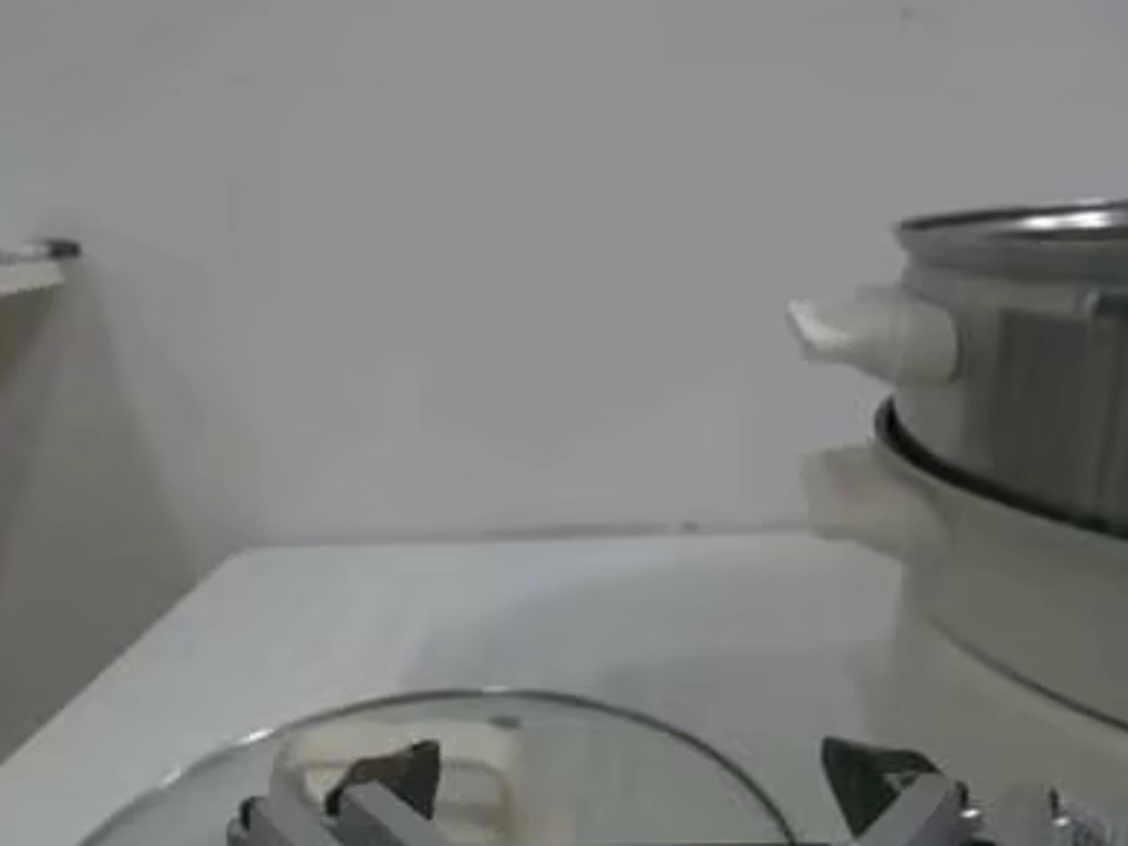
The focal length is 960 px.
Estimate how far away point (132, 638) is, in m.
0.750
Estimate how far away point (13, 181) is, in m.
0.636
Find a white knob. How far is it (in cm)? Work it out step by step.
Location: (882, 332)
Opposite edges: (798, 337), (955, 337)
Span in the image = 955 − 798 = 157 px
True span ≈ 4.7 cm
Depth = focal length × true span / span in the image = 960 × 4.7 / 157 = 28.7 cm
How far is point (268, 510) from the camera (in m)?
0.703
